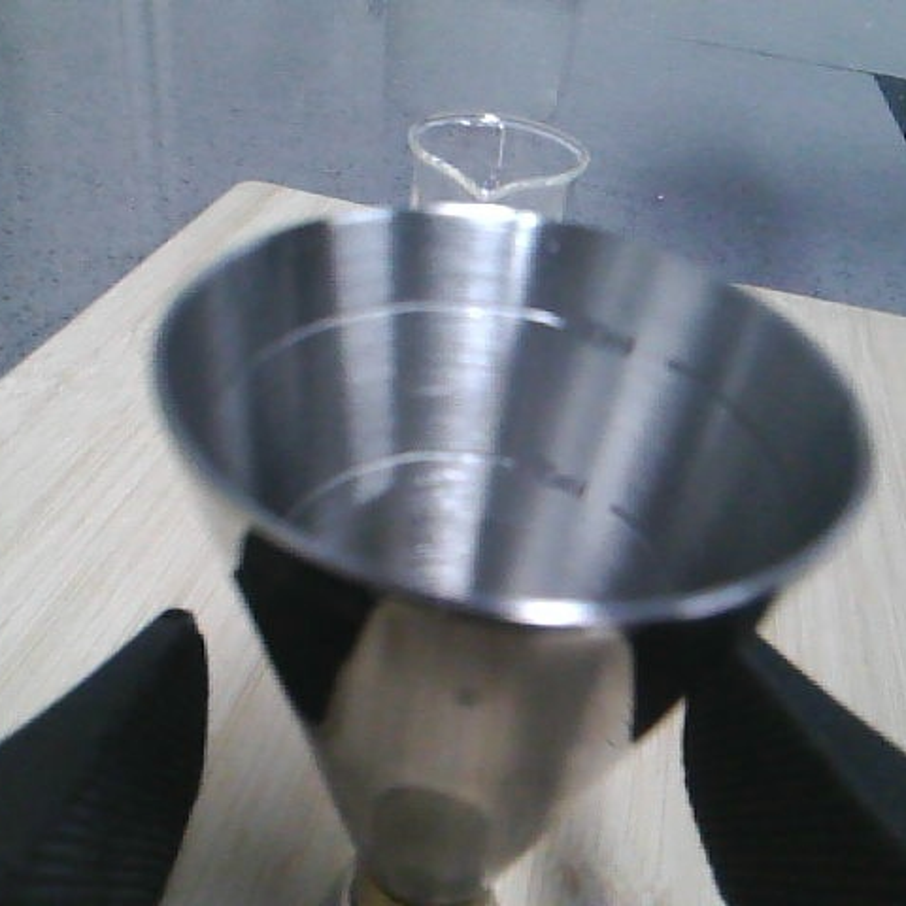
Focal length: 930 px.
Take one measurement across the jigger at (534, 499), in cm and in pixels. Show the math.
Real size ~ 4.6 cm
Edge pixels: (253, 617), (837, 374)
Apparent size = sqrt((837 - 253)**2 + (617 - 374)**2) = 633 px
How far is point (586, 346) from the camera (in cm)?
9.3
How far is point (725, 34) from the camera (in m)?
0.768
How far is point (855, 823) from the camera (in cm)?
7.5
